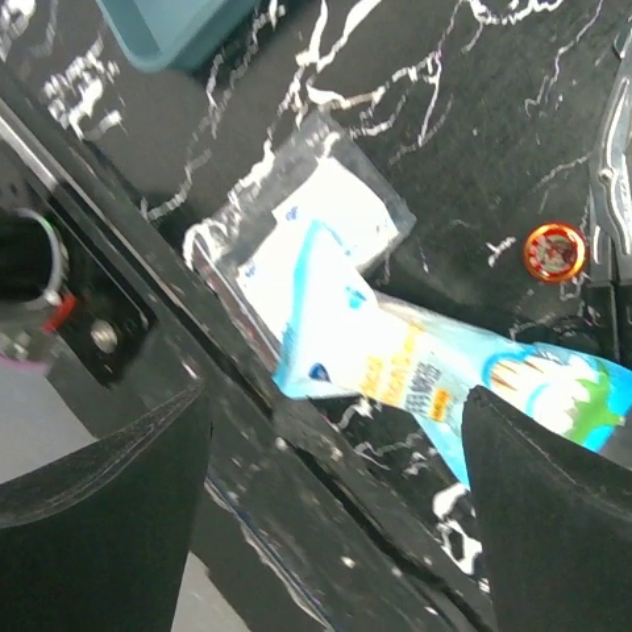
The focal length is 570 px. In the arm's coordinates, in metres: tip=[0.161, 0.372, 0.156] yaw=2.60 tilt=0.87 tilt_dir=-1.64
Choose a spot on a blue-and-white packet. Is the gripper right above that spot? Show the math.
Blue-and-white packet: at (415, 356)
Spot straight below the gripper: (453, 338)
Gap right in the image ≈ -0.017 m
Gap up in the image ≈ -0.009 m
Image right, in the arm's axes = (cos(yaw), sin(yaw)) = (cos(2.60), sin(2.60)) = (-0.857, 0.516)
Image up, in the arm's axes = (-sin(yaw), cos(yaw)) = (-0.516, -0.857)
Move = gap right · image right + gap up · image up = -0.017 · (-0.857, 0.516) + (-0.009) · (-0.516, -0.857) = (0.019, -0.001) m
Target = tip + move = (0.161, 0.372) + (0.019, -0.001) = (0.180, 0.371) m
Distance to move = √(0.019² + (-0.001)²) = 0.019 m
Lined up (within 0.02 m)? 0.019 < 0.02, so yes
